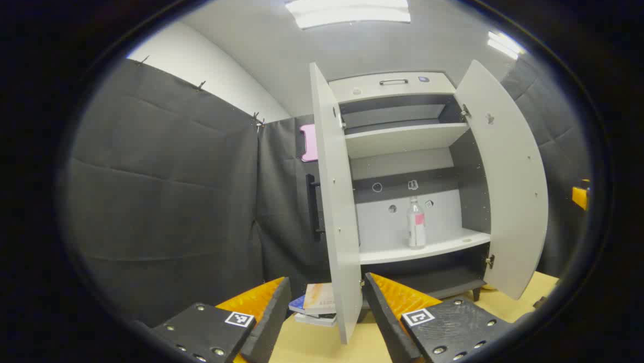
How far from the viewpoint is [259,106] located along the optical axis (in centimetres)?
209.4

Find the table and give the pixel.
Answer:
(323, 357)

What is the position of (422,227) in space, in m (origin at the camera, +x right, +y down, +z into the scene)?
(0.350, 0.176, 0.519)

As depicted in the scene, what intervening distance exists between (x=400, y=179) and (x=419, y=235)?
0.336 meters

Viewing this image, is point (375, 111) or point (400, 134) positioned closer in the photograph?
point (400, 134)

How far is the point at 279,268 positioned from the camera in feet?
3.256

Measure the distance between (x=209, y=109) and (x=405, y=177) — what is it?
4.071 ft

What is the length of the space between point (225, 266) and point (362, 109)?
3.596 ft

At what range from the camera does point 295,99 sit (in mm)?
2692

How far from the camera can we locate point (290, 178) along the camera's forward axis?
45.08 inches

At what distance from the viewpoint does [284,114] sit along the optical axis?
2.769m

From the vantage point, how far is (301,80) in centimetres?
224.4

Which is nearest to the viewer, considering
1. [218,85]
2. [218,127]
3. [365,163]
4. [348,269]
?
[348,269]

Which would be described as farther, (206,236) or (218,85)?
(218,85)

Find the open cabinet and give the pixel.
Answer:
[394, 87]

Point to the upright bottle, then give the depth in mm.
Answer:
(416, 223), 525 mm

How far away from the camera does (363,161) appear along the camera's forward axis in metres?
0.834

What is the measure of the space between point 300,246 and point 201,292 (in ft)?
2.227

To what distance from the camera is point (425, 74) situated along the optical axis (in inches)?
20.56

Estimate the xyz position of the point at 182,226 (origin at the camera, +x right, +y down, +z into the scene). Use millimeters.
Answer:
(-649, 228, 602)
